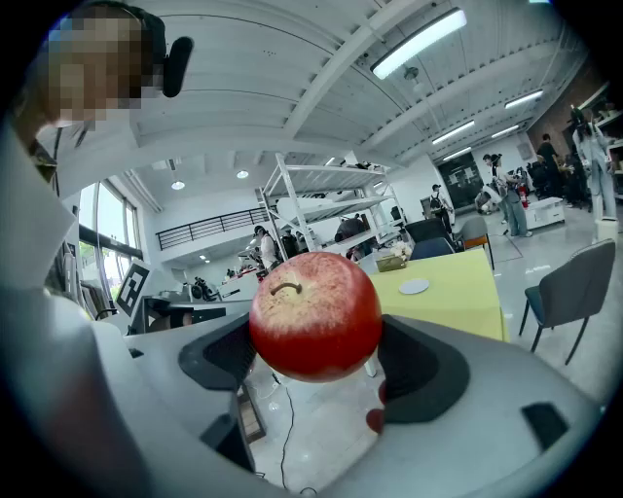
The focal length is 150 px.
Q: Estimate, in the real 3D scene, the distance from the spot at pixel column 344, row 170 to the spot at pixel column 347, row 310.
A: 1.84 m
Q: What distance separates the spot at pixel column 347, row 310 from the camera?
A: 0.06 m
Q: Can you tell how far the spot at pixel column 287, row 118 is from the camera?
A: 1.71 m
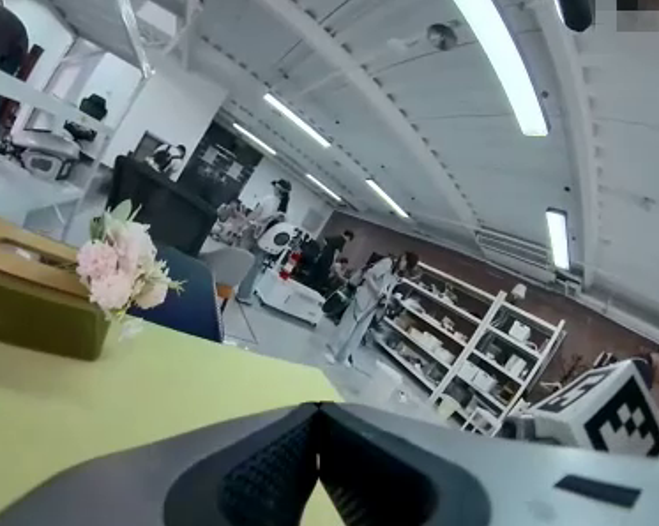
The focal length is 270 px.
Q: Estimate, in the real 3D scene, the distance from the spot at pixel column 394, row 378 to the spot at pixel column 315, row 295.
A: 1.63 m
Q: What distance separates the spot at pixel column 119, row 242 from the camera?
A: 0.24 m
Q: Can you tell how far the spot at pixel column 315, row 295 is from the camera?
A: 3.80 m
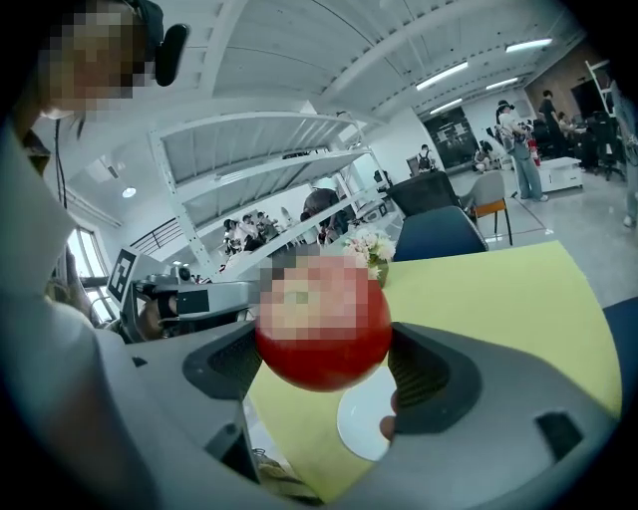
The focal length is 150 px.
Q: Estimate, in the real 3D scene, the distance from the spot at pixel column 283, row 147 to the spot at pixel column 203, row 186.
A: 1.21 m
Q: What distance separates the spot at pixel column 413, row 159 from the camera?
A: 3.99 m
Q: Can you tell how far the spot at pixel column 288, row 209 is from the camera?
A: 5.47 m
